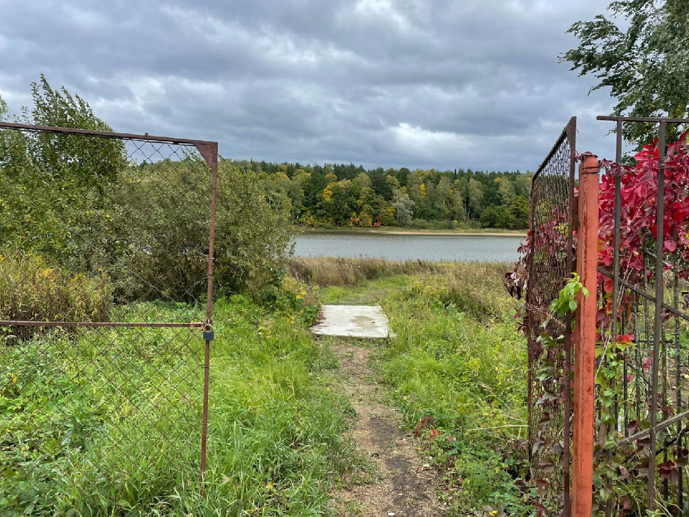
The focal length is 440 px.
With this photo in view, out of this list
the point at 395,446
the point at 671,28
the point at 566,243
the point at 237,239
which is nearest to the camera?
the point at 566,243

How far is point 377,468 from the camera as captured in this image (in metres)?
3.04

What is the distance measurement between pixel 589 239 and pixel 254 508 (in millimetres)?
2072

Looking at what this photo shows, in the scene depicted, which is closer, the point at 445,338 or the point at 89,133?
the point at 89,133

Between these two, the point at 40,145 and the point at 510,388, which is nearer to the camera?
the point at 510,388

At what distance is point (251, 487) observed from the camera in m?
2.45

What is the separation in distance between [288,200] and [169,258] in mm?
2320

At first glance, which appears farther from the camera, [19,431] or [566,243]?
[19,431]

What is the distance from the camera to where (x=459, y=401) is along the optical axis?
12.6 feet

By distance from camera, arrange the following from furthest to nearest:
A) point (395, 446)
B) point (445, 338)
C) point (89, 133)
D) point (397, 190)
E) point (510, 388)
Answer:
point (397, 190), point (445, 338), point (510, 388), point (395, 446), point (89, 133)

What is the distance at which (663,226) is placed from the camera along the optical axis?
6.22 feet

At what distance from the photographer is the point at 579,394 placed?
179 centimetres

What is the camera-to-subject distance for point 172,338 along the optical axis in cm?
441

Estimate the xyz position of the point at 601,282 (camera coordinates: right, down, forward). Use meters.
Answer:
(1.18, 0.11, 2.01)

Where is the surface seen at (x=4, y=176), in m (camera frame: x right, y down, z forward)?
(-5.14, -1.23, 6.60)

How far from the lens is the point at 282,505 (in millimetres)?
2434

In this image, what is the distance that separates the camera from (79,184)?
762cm

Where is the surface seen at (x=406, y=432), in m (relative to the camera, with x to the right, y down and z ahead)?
(0.51, 1.44, 3.61)

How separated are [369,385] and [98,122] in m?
7.62

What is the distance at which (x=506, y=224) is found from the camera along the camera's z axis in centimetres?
3825

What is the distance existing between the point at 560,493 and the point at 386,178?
40.3 meters

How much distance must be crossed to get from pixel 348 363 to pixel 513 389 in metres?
2.05

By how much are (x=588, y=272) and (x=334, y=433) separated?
7.40ft
